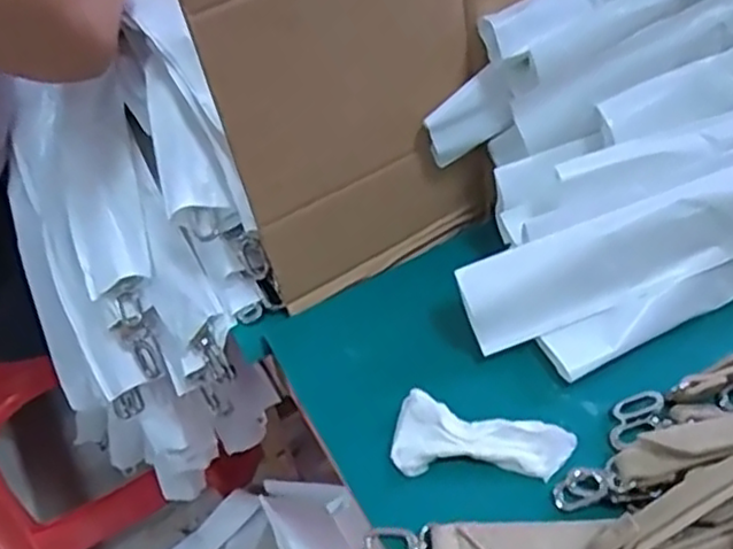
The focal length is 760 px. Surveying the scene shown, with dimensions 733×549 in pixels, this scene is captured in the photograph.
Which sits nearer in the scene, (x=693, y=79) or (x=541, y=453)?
(x=541, y=453)

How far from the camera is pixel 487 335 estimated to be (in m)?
0.457

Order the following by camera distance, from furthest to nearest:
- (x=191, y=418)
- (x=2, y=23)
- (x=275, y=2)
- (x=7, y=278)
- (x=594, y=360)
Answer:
1. (x=7, y=278)
2. (x=191, y=418)
3. (x=2, y=23)
4. (x=594, y=360)
5. (x=275, y=2)

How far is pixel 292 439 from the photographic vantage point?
1.267m

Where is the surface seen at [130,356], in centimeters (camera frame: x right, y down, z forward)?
(-18.6, 6.5, 59.9)

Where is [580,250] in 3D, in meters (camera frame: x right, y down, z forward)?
(0.127, -0.014, 0.453)

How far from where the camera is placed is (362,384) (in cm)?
47.9

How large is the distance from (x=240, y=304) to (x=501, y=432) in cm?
19.8

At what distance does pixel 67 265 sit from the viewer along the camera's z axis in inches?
23.68

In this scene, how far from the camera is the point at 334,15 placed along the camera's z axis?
1.417ft

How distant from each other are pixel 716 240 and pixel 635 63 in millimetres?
119

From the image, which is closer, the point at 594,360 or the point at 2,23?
the point at 594,360

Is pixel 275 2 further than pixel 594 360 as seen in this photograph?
No

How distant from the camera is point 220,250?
0.518 metres

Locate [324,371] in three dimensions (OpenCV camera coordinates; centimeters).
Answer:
(-2.7, 6.3, 49.1)

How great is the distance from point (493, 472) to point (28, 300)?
51.1cm

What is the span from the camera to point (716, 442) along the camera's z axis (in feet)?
1.230

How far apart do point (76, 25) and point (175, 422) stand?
32.6cm

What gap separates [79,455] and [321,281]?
0.920 metres

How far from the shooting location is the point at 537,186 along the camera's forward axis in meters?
0.486

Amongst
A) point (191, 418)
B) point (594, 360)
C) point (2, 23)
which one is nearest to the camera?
point (594, 360)

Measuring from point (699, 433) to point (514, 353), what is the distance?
0.391 ft

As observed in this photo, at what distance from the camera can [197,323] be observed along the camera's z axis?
0.527 m
